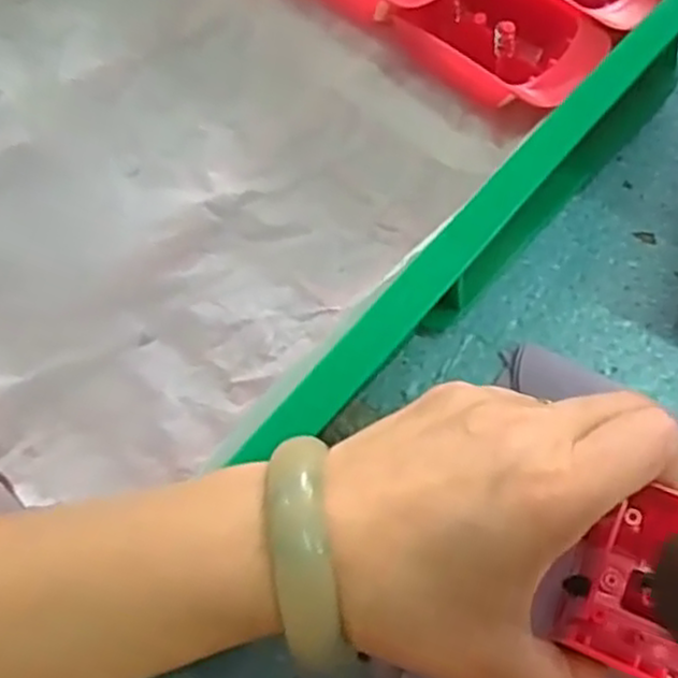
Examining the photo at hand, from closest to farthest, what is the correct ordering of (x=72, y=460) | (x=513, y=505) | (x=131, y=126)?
(x=513, y=505) → (x=72, y=460) → (x=131, y=126)

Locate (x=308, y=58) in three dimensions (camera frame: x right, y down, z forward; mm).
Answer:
(-13, -126, 354)

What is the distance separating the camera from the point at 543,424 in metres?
0.22

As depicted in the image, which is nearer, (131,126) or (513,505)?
(513,505)

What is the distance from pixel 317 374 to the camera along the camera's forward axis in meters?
0.27

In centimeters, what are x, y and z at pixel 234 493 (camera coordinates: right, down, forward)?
(-2.8, 4.2, 22.5)

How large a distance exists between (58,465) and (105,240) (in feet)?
0.30

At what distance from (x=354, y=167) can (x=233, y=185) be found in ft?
0.17

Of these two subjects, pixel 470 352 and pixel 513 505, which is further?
pixel 470 352

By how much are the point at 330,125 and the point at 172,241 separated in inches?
3.26

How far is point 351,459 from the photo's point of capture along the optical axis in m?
0.23

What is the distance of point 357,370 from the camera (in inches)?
10.52

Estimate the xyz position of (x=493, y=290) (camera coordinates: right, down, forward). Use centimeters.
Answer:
(7.0, -2.2, 34.8)

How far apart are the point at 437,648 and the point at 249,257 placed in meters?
0.18

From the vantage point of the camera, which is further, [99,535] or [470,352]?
[470,352]

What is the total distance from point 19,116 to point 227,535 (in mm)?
240

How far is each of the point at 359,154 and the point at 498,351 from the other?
0.342 ft

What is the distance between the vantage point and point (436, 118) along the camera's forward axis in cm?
33.6

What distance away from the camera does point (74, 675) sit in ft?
0.73

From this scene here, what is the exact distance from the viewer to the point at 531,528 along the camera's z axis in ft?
0.69

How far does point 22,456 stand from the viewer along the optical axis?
0.32 meters

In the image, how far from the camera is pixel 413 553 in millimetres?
209

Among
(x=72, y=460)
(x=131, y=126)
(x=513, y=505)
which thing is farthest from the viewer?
(x=131, y=126)
